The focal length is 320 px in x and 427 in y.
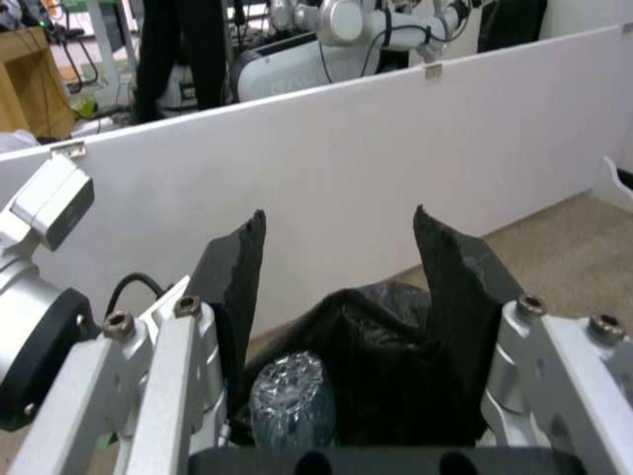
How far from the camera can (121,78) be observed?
2.845 metres

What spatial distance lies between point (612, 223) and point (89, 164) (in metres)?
1.383

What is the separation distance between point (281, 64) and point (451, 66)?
20.68 inches

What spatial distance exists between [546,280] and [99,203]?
1033 mm

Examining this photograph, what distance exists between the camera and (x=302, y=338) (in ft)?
0.819

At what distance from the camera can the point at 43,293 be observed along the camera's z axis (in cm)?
19.8

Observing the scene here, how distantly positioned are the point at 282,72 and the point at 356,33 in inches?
9.93

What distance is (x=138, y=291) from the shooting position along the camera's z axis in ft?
1.934

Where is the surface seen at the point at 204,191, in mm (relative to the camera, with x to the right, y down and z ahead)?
(-210, -62, 596)

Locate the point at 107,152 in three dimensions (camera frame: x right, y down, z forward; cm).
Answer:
(-33.8, -10.0, 51.3)

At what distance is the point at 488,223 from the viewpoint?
0.957m

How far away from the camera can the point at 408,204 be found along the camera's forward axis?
80.4 cm

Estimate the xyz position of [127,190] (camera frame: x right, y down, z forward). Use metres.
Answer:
(-0.324, -0.057, 0.544)

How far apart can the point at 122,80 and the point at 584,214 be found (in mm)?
3251

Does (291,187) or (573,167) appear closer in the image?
(291,187)

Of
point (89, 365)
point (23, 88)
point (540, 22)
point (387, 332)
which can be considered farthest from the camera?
point (23, 88)

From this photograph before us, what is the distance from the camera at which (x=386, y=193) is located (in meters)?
0.768

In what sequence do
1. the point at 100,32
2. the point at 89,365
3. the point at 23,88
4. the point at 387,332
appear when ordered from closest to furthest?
the point at 89,365 < the point at 387,332 < the point at 23,88 < the point at 100,32

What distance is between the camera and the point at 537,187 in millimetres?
995

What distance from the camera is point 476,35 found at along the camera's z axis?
1.603 m

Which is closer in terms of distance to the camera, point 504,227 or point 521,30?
point 504,227

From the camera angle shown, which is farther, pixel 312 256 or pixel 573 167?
pixel 573 167

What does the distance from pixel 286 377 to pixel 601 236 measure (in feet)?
3.795
